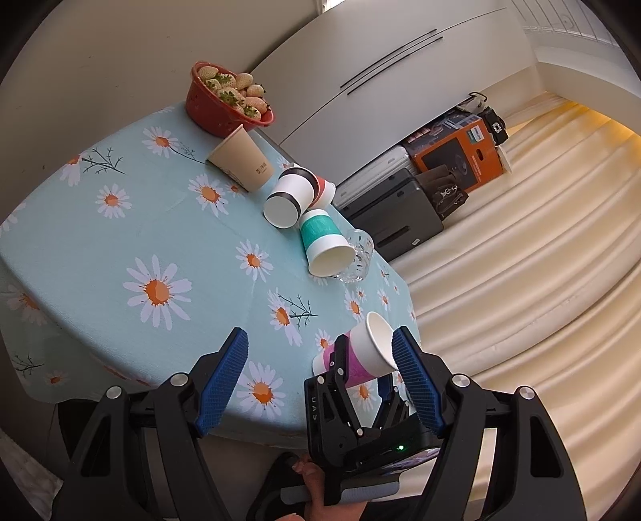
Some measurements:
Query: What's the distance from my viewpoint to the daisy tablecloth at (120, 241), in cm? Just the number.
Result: 16.3
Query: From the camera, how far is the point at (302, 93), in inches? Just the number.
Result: 49.7
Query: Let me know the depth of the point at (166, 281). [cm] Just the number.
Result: 18.9
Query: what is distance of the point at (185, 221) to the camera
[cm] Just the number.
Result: 23.5
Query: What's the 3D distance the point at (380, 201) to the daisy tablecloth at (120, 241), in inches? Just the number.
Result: 53.2
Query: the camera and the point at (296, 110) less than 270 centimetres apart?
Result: Yes
